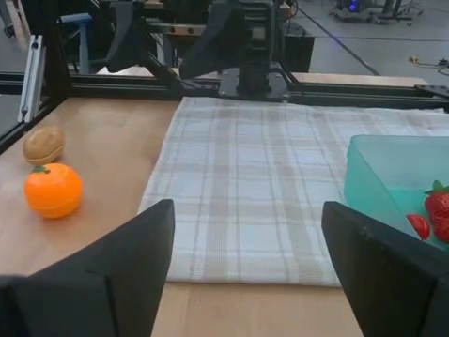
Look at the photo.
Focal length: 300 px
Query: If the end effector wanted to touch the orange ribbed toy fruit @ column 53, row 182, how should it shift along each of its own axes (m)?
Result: Left 0.176 m; down 0.063 m; forward 0.175 m
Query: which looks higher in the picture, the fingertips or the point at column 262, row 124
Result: The point at column 262, row 124
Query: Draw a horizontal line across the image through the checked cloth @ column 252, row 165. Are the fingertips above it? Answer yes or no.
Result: No
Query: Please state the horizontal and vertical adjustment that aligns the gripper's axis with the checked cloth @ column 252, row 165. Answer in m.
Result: Right 0.028 m; down 0.081 m
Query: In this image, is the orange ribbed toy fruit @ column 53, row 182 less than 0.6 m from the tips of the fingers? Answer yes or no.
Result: Yes
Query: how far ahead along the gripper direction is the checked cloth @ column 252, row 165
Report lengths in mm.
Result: 274 mm
